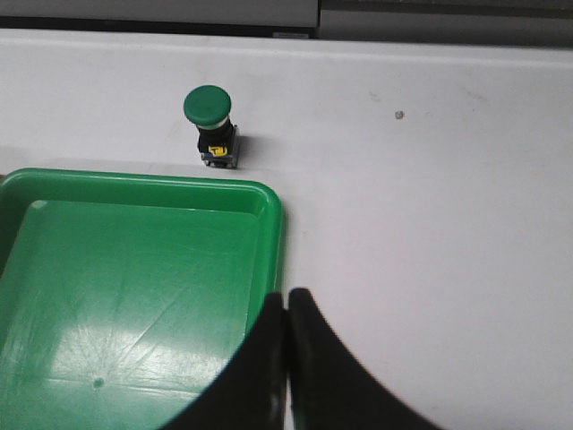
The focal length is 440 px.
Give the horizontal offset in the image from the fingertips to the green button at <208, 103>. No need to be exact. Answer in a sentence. To line the gripper up with the green button at <208, 103>, it needs to move 6 cm left.
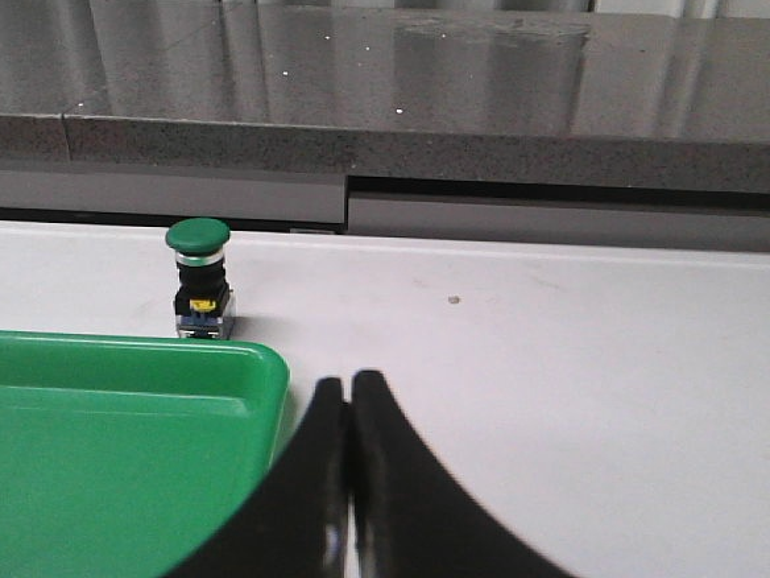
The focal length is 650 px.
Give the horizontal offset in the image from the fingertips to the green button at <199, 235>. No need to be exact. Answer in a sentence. To line the gripper up with the green button at <199, 235>, it needs to move 9 cm left.
